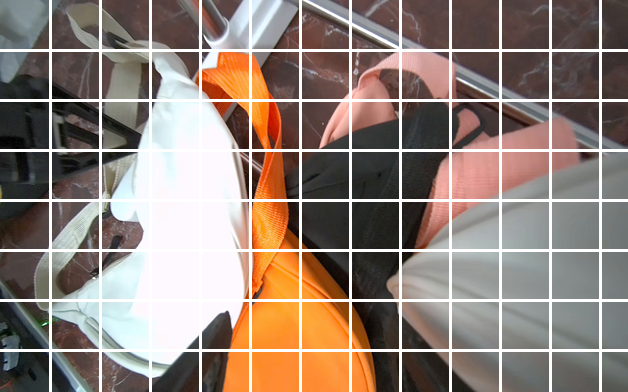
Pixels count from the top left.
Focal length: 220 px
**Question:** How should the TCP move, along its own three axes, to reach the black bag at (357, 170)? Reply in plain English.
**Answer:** 3.1 cm to the right, 3.9 cm up and 7.1 cm forward in the hand's frame.

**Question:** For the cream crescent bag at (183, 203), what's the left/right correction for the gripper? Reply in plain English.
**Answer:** Roughly 9.5 cm to the left for the cream crescent bag at (183, 203).

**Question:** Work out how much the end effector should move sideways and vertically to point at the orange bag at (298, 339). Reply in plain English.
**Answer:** 0.7 cm to the left and 8.3 cm down, roughly.

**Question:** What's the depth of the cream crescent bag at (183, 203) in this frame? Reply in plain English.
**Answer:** Roughly 16.7 cm from the viewpoint.

